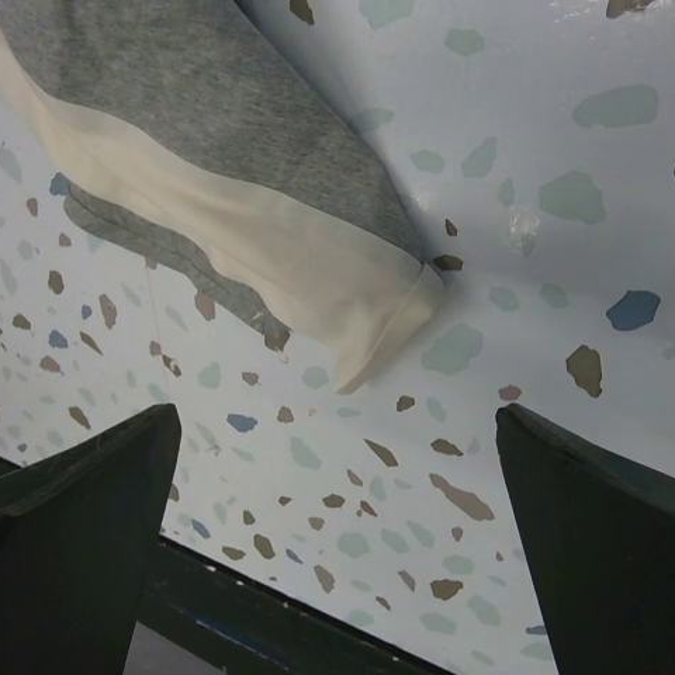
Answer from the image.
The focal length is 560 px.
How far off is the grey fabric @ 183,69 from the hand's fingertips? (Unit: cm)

11.3

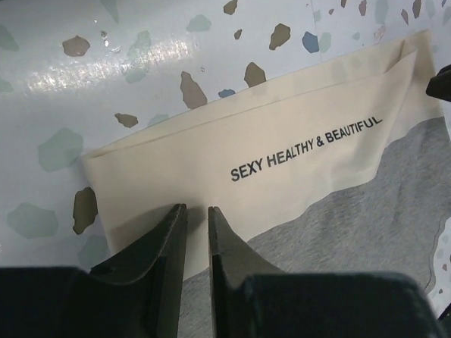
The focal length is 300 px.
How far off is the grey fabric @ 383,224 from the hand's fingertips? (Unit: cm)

18.7

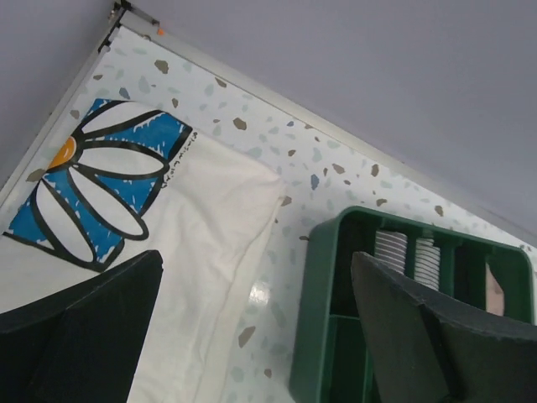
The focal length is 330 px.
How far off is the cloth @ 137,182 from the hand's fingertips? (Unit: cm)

24.9

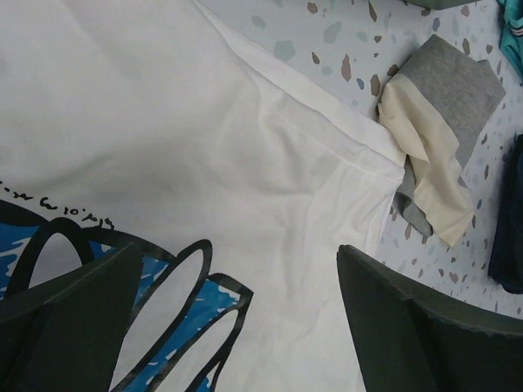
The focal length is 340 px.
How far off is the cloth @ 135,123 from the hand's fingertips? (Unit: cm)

9.4

